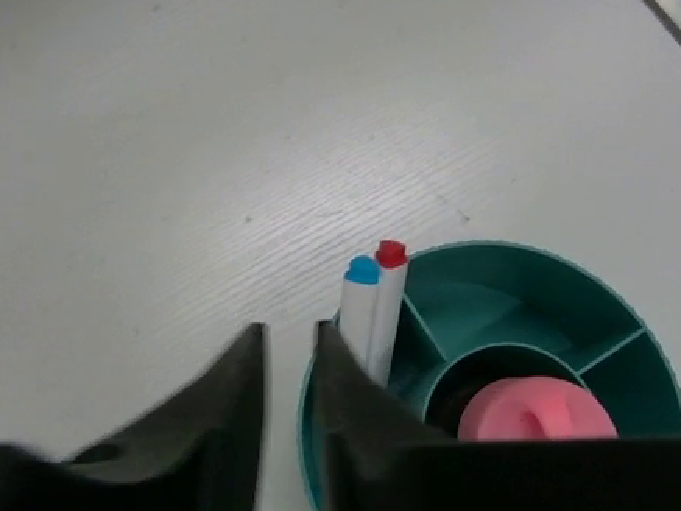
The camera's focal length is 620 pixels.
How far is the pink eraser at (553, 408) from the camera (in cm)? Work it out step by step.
True size ~ 3.9 cm
Endpoints: (466, 408), (602, 408)
Apparent size = 602 - 466 = 136 px
Distance from the camera = focal length * true size / apparent size = 620 * 3.9 / 136 = 17.8 cm
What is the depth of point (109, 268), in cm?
34.7
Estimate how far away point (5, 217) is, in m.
0.356
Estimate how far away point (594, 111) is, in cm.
36.9
